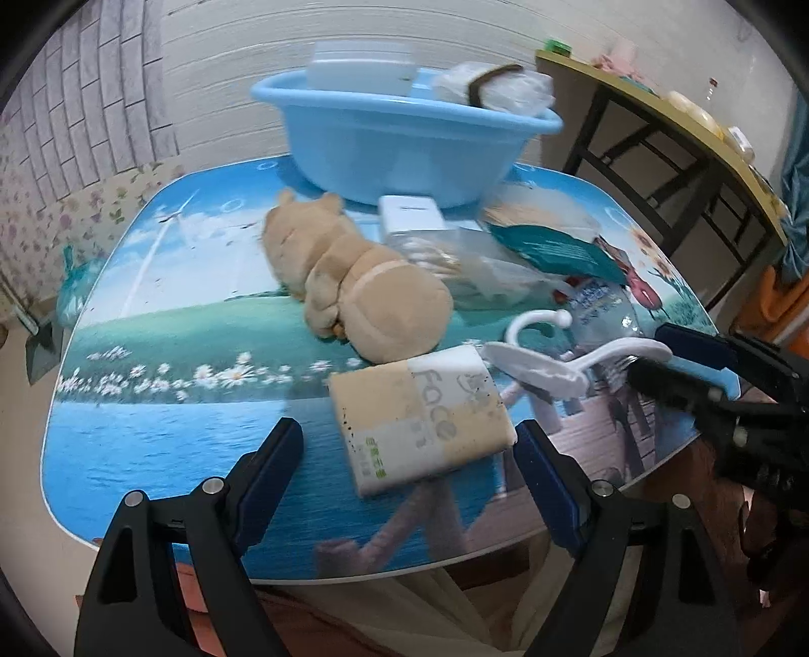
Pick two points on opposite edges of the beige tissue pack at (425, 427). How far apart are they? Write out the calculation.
Actual size ≈ 4.3 cm
Edges: (406, 360), (439, 473)
Size in the image = √((439 - 406)² + (473 - 360)²) = 118 px
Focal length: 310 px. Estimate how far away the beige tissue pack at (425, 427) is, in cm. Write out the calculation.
Depth = focal length · actual size / size in the image = 310 · 4.3 / 118 = 11.3 cm
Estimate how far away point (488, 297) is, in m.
0.156
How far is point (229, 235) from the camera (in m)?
0.190
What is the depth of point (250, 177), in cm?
24.4
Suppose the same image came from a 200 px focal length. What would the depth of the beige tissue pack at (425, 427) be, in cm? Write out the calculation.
Depth = focal length · actual size / size in the image = 200 · 4.3 / 118 = 7.3 cm
